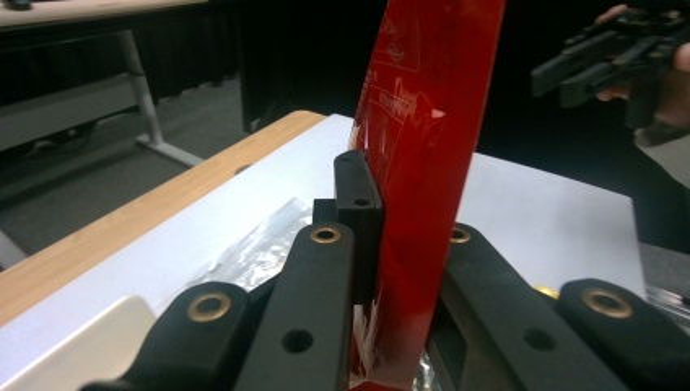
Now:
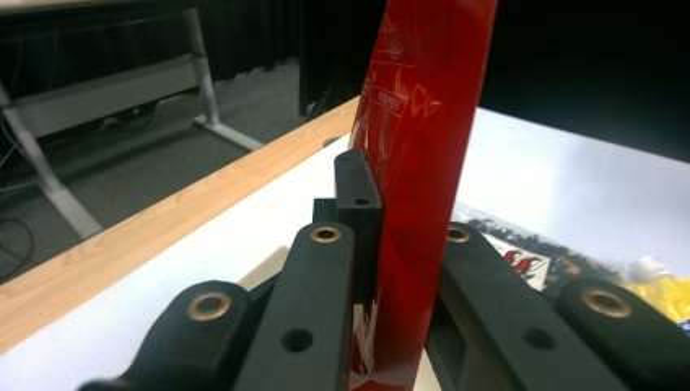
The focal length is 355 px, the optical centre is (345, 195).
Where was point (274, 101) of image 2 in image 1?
[221, 117]
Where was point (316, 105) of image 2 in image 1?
[261, 121]
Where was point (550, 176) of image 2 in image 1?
hidden
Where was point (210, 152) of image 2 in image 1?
[153, 172]
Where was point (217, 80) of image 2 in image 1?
[161, 97]
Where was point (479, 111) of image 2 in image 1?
hidden
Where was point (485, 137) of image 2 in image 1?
hidden
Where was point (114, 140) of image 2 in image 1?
[47, 164]
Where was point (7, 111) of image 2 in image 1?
out of view
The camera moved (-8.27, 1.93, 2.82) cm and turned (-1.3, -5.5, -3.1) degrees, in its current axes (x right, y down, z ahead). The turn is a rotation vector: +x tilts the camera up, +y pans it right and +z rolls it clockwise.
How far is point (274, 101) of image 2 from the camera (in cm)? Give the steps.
Match in image 1: (221, 117)
Lens distortion: small
Without the rotation = (221, 117) rotated by (1.3, 5.5, 3.1) degrees = (262, 105)
Disparity in x = 262 - 274 = -12 px
Pixels from centre = 262 - 345 = -83 px
Depth = (focal length * move right - pixels from centre * move ahead) / disparity = (355 * (-8.27) - (-83) * 2.82) / (-12) = (-2935.85 - (-234.06)) / (-12) = -2701.79 / (-12) = 225.1 cm
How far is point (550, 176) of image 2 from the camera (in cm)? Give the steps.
Match in image 1: hidden, so can't triangulate
Depth ≈ 45.3 cm
